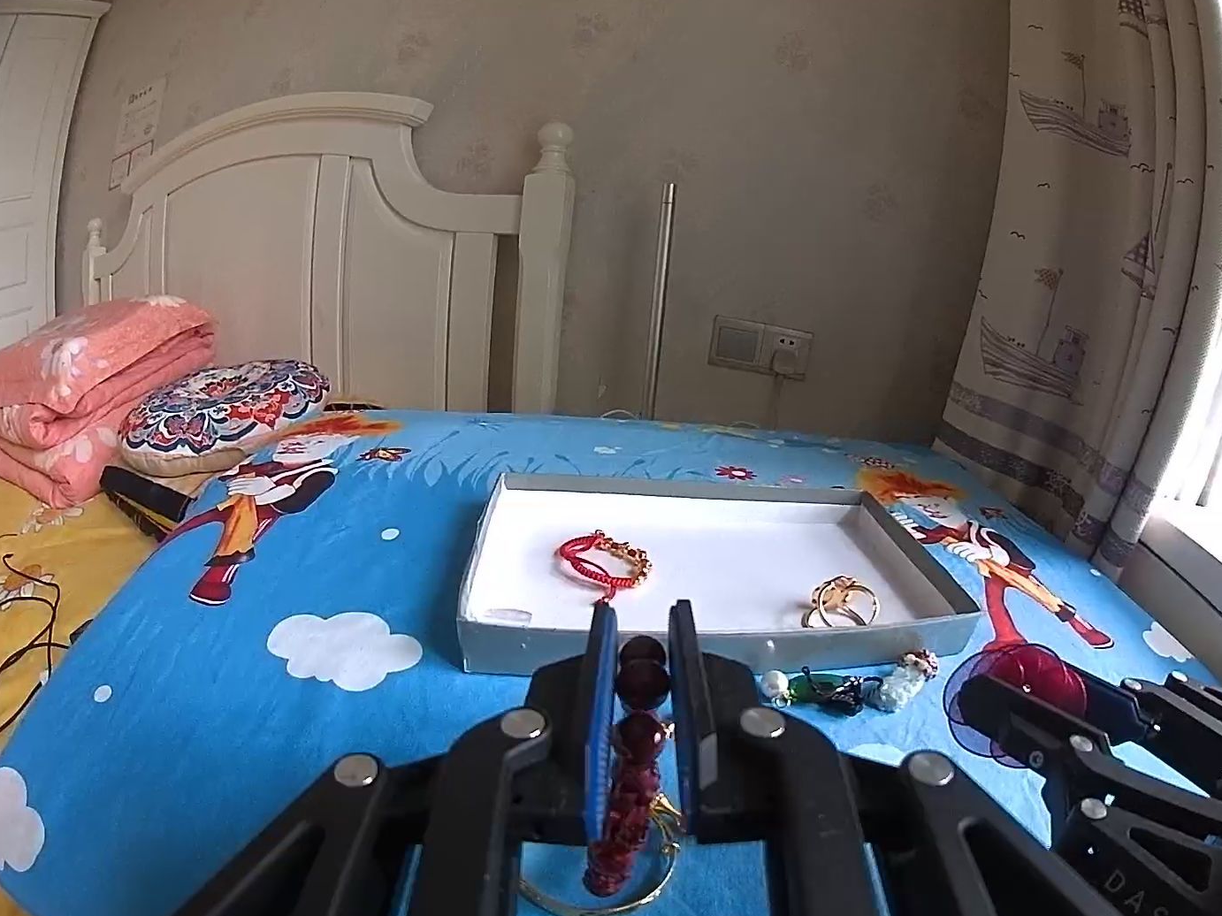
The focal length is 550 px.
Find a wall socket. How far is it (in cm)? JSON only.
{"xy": [741, 344], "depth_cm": 91.9}
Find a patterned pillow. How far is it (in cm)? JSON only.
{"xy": [201, 424], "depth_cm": 55.0}
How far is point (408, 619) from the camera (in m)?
0.27
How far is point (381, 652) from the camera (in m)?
0.25
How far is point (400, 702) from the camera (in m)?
0.22
